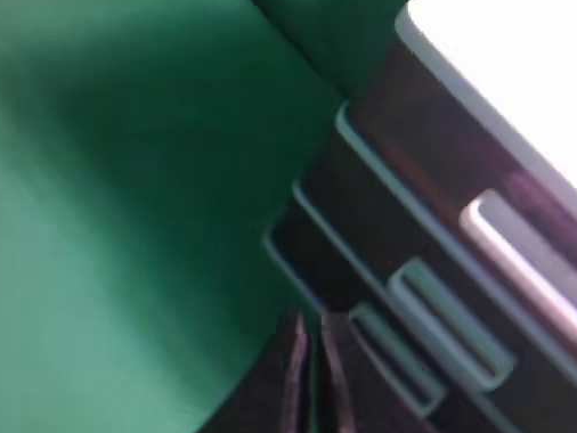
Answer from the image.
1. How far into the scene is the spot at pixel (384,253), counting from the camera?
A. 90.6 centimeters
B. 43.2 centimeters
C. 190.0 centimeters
B. 43.2 centimeters
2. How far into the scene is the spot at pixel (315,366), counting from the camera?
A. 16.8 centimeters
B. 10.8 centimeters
B. 10.8 centimeters
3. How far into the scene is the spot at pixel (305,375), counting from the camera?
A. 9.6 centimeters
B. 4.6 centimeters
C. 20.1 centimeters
A. 9.6 centimeters
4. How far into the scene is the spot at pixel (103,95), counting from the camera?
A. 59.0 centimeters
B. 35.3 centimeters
A. 59.0 centimeters
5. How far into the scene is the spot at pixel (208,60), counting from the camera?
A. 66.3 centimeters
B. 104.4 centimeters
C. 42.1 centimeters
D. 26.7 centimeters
A. 66.3 centimeters
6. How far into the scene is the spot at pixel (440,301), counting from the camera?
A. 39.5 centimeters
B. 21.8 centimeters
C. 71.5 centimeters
A. 39.5 centimeters
